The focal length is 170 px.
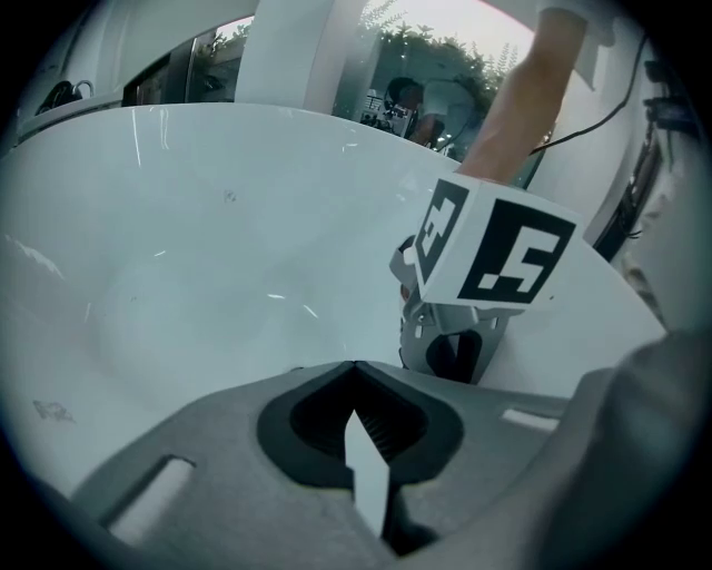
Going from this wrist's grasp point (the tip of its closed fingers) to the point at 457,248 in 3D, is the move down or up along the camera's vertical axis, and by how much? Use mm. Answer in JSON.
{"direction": "up", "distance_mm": 67}

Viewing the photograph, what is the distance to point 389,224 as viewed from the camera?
0.965 ft

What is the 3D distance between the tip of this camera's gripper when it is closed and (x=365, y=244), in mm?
248

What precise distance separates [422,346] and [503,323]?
0.232ft

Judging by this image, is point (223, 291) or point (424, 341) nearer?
point (424, 341)

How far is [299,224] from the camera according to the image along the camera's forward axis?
33.3 cm

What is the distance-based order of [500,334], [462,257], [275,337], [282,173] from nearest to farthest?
[462,257]
[500,334]
[282,173]
[275,337]

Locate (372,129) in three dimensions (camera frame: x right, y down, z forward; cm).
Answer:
(2.7, -25.4, 22.2)

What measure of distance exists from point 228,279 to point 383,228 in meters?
0.407

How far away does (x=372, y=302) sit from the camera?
35.9 cm

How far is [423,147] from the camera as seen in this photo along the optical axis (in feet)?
0.709

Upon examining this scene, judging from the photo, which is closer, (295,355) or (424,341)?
(424,341)

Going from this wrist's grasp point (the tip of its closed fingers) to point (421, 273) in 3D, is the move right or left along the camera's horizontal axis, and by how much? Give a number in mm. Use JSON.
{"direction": "right", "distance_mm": 28}

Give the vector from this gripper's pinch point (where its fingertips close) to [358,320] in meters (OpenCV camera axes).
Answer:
(-0.002, 0.032, 0.259)

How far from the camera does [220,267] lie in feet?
1.252

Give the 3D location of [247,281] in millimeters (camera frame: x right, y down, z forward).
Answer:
(-279, -2, 389)

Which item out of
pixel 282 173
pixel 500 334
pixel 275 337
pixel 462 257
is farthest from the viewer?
pixel 275 337

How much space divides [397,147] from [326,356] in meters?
0.433

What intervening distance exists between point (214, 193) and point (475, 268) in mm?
536

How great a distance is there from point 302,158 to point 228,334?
1.407ft

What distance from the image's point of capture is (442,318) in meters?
0.089

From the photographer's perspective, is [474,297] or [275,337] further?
[275,337]

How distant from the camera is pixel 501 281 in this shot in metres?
0.064

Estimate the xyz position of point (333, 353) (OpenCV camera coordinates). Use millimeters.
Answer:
(-52, 162, 362)

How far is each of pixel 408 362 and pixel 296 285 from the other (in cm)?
32.1

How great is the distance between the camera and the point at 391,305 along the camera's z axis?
35.3 centimetres

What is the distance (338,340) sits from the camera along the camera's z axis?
0.371 metres
